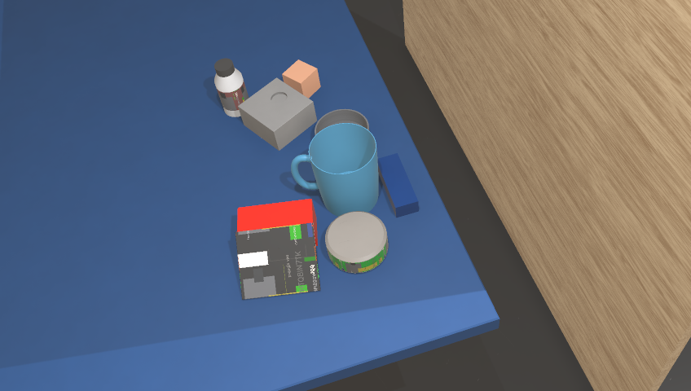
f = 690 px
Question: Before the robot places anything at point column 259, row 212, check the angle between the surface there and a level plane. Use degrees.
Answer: 0 deg

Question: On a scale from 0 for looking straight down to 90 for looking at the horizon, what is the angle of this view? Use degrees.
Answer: 38 deg

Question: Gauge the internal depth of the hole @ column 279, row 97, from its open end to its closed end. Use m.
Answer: 0.005 metres

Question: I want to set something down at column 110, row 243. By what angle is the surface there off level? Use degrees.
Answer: 0 deg

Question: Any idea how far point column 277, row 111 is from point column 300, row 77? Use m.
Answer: 0.083 metres

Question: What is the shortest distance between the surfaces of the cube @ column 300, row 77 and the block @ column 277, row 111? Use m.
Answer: 0.012 metres

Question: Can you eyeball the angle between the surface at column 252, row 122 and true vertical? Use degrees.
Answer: 1 deg

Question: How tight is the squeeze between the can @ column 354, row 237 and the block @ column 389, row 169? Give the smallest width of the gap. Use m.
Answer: 0.031 metres

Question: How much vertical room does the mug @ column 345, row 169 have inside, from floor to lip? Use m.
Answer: 0.099 metres

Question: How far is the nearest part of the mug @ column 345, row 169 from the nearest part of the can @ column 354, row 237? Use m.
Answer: 0.009 metres

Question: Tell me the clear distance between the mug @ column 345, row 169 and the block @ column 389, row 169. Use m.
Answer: 0.008 metres

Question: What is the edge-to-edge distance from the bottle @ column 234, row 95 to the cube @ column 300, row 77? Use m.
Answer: 0.063 metres

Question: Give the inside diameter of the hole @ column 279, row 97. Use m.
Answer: 0.026 metres

